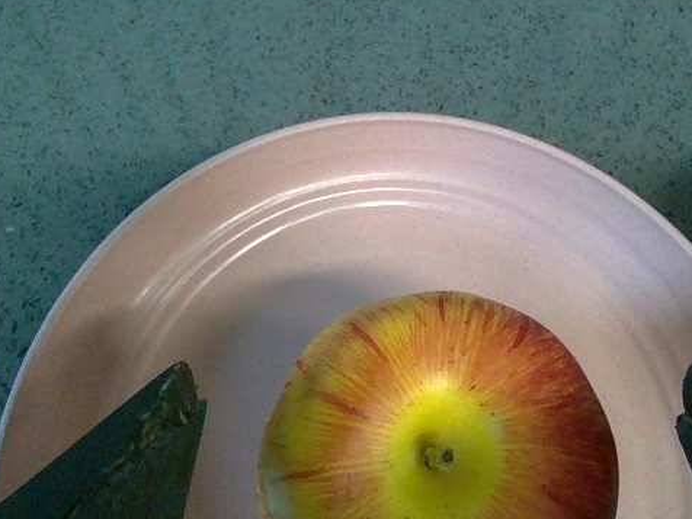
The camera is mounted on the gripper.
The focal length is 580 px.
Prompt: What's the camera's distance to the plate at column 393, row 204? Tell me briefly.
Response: The plate at column 393, row 204 appears at a camera distance of 192 millimetres.

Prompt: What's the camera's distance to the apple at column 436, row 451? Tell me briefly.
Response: The apple at column 436, row 451 appears at a camera distance of 101 millimetres.

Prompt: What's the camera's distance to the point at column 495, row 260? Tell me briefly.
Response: The point at column 495, row 260 appears at a camera distance of 187 millimetres.

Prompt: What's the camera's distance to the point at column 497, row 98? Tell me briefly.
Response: The point at column 497, row 98 appears at a camera distance of 231 millimetres.

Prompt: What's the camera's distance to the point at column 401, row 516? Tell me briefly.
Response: The point at column 401, row 516 appears at a camera distance of 96 millimetres.

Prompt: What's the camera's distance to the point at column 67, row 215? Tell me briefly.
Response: The point at column 67, row 215 appears at a camera distance of 203 millimetres.

